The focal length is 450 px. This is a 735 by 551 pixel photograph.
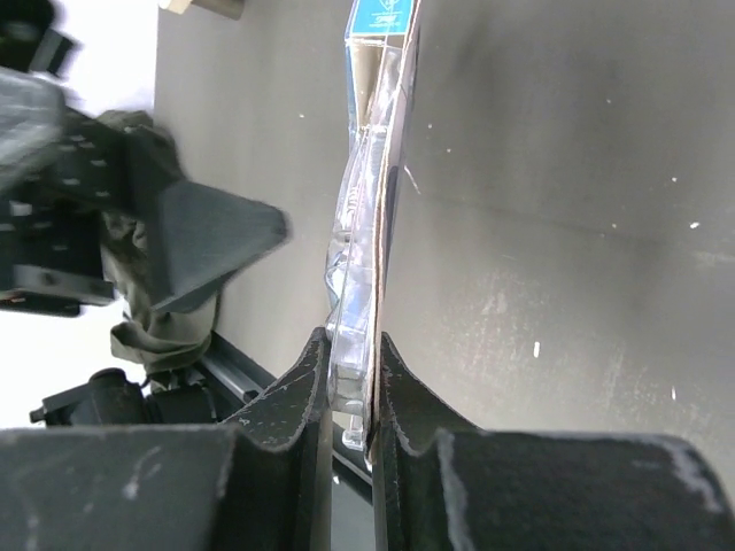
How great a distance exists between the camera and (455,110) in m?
0.257

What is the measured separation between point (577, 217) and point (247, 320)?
0.318 meters

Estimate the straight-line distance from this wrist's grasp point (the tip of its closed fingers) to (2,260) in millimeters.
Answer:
127

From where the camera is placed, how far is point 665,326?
190mm

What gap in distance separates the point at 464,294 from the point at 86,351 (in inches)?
25.40

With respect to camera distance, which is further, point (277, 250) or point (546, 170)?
point (277, 250)

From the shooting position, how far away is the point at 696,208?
0.180 metres

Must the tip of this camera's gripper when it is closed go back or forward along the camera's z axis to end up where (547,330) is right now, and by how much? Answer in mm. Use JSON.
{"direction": "forward", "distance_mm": 78}

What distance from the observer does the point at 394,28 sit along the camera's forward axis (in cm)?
13.5

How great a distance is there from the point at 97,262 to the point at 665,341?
10.00 inches

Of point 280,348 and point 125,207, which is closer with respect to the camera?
point 125,207

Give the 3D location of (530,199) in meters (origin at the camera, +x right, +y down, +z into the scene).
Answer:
(0.083, -0.041, 0.230)

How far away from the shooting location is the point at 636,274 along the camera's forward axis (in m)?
0.197

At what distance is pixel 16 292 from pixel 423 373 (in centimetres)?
21.2

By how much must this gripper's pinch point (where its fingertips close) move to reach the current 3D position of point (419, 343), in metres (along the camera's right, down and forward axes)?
(0.037, 0.021, 0.138)

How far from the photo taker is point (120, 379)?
1.376 feet

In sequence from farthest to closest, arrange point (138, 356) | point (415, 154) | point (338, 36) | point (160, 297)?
1. point (138, 356)
2. point (338, 36)
3. point (415, 154)
4. point (160, 297)

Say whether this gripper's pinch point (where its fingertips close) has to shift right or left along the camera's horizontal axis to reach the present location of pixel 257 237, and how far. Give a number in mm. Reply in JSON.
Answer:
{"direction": "left", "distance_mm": 40}

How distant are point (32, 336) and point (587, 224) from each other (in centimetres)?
71.1

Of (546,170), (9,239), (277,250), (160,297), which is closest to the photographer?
(9,239)

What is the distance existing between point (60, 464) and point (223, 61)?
0.482m

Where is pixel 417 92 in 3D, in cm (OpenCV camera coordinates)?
(3.1, -11.5, 27.6)

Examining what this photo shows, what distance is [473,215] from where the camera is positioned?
0.830 ft

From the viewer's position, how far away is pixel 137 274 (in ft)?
1.697

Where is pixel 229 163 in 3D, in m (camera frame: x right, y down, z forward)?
(-0.136, -0.114, 0.442)

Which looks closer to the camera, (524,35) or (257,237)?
(257,237)

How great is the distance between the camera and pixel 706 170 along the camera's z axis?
0.581ft
